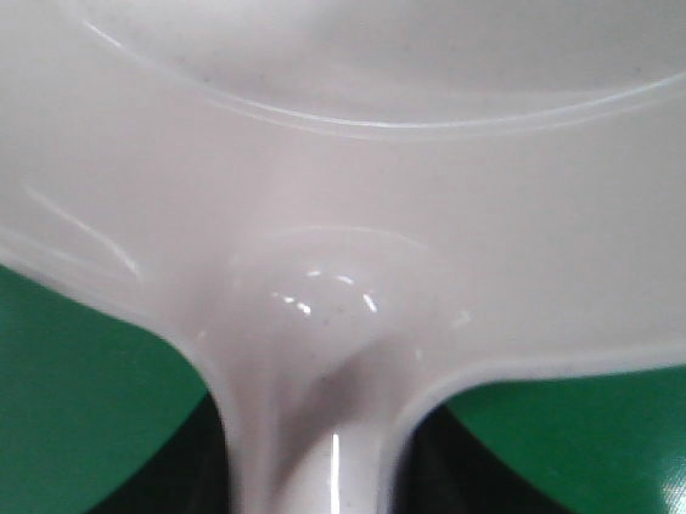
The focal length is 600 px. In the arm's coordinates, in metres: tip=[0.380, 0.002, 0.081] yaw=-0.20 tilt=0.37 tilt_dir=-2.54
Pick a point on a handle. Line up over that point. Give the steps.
Handle: pixel (308, 487)
Going straight down, the gripper lands at: (316, 414)
Error right in the image ~ 0.003 m
Error up in the image ~ 0.003 m
Image right, in the arm's axes = (cos(yaw), sin(yaw)) = (cos(-0.20), sin(-0.20)) = (0.980, -0.199)
Image up, in the arm's axes = (-sin(yaw), cos(yaw)) = (0.199, 0.980)
Move = error right * image right + error up * image up = 0.003 * (0.980, -0.199) + 0.003 * (0.199, 0.980) = (0.004, 0.002) m
New position = tip + move = (0.380, 0.002) + (0.004, 0.002) = (0.384, 0.004) m
Distance to move = sqrt(0.004**2 + 0.002**2) = 0.004 m
Already lined up (within 0.02 m)? 0.004 < 0.02, so yes
